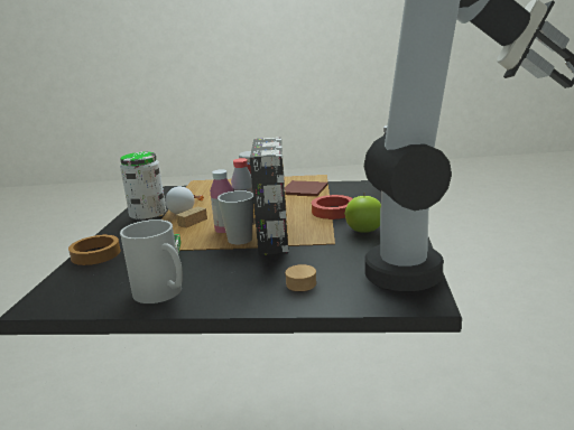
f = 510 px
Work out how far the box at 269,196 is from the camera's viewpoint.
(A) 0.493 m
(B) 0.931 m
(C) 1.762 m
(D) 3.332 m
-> (B)
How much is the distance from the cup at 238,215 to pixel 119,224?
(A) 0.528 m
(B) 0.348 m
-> (B)
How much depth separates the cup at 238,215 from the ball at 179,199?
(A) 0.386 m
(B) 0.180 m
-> (B)
